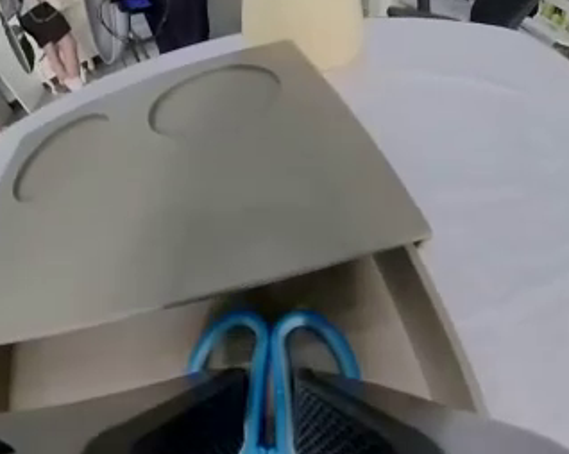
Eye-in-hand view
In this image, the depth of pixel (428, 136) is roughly 18.1 centimeters.
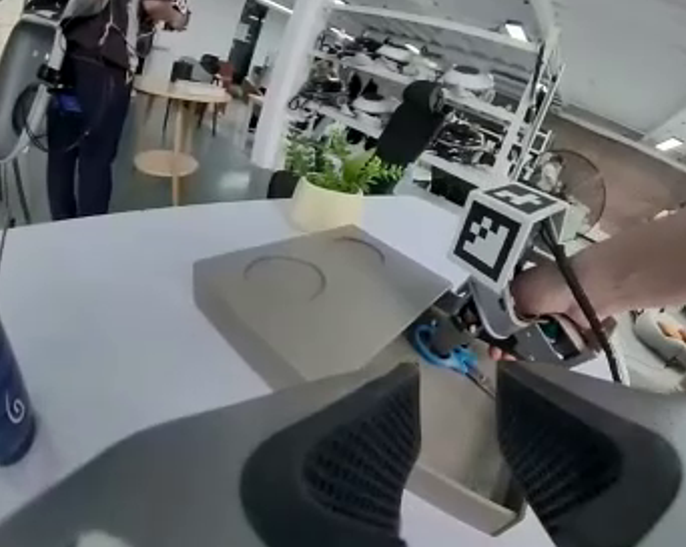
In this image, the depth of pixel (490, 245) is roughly 22.8 centimeters.
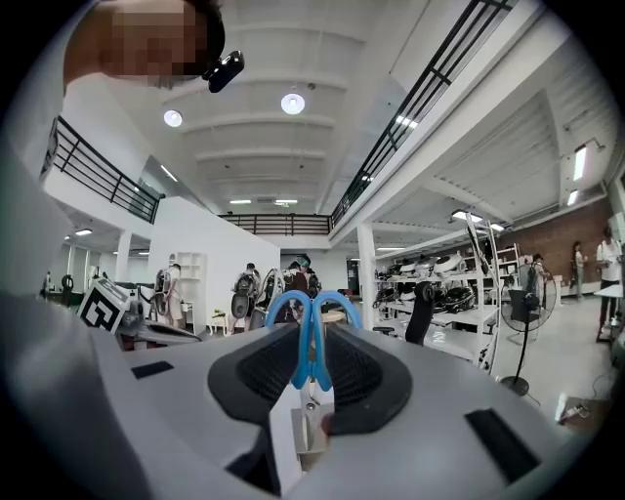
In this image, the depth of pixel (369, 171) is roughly 295.9 centimeters.
